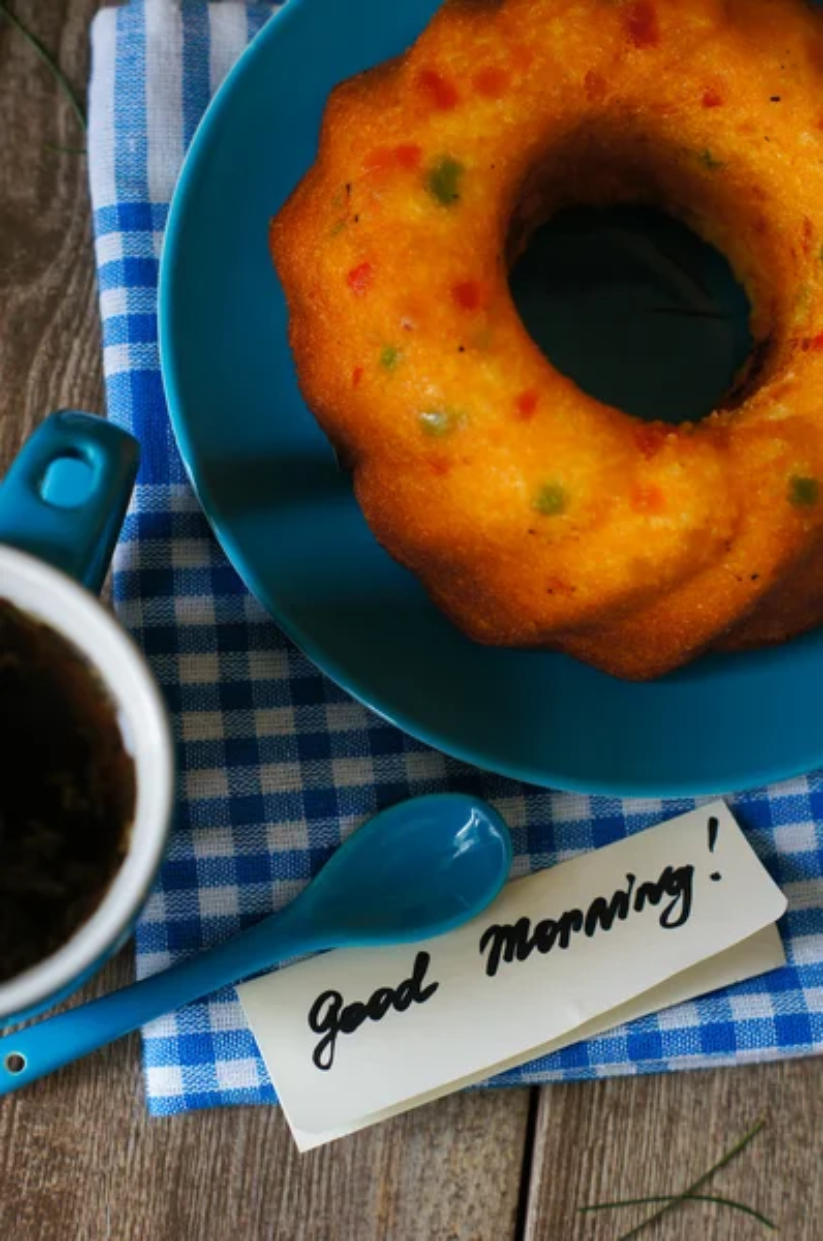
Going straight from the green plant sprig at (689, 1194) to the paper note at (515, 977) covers 2.6 inches.
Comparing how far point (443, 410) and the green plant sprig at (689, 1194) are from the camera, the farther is the green plant sprig at (689, 1194).
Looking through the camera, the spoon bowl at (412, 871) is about 16.3 inches away.
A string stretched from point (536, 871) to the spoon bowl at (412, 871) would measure 1.1 inches.
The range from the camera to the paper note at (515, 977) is 16.5 inches.
